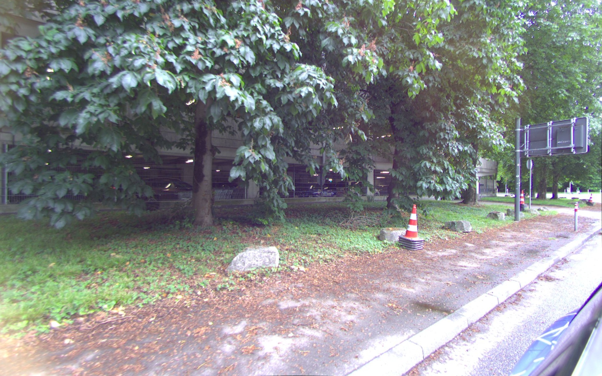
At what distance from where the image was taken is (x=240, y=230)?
6.90 meters

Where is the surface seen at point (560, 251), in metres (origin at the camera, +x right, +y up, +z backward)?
(5.80, -1.42, -6.84)

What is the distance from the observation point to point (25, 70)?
328 centimetres

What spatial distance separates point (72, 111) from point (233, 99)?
6.02 feet

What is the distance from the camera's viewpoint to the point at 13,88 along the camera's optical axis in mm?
3209

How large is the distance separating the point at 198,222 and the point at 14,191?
329 cm

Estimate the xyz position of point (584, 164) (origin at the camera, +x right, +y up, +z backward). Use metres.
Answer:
(26.55, 1.80, -28.72)

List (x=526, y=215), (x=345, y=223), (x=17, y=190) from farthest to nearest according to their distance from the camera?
(x=526, y=215) → (x=345, y=223) → (x=17, y=190)

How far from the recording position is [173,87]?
9.17 feet

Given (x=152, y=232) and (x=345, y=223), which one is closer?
(x=152, y=232)

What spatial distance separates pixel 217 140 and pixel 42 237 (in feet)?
23.2

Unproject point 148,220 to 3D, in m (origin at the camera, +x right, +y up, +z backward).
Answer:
(-3.61, -0.83, -7.56)

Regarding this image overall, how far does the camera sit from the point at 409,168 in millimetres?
9166

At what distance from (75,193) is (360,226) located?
6701 mm

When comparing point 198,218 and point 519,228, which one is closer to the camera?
point 198,218

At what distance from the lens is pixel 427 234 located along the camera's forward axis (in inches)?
333

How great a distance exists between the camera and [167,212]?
298 inches

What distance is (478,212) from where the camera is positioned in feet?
46.8

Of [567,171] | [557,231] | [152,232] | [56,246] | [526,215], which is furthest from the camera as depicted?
[567,171]

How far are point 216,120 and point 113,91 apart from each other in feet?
4.13

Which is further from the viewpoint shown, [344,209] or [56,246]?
[344,209]

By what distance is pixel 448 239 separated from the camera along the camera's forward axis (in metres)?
8.04

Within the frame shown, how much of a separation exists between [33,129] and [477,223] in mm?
11841
